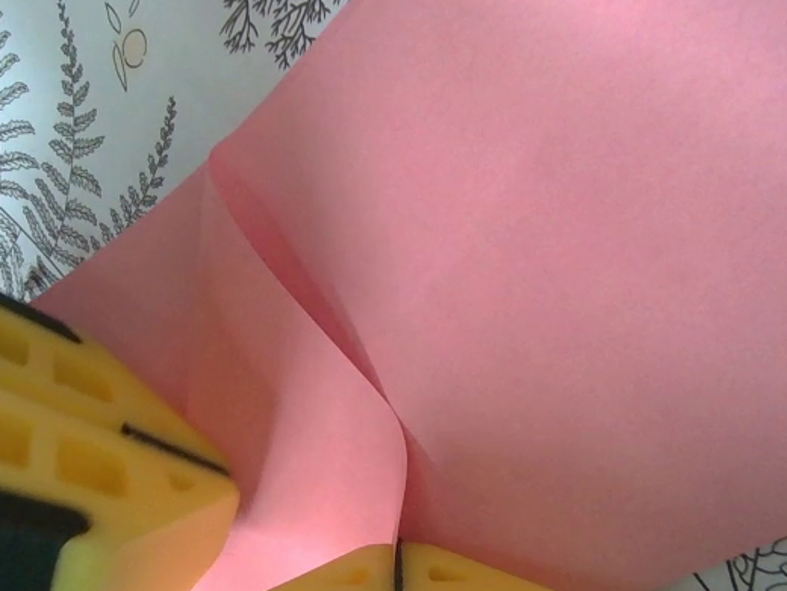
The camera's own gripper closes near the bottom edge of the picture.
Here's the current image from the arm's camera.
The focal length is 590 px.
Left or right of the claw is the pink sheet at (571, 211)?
right

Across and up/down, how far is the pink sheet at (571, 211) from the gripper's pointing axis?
right: 2.3 cm, then up: 5.5 cm

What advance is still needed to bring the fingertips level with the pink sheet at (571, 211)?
1.0 cm

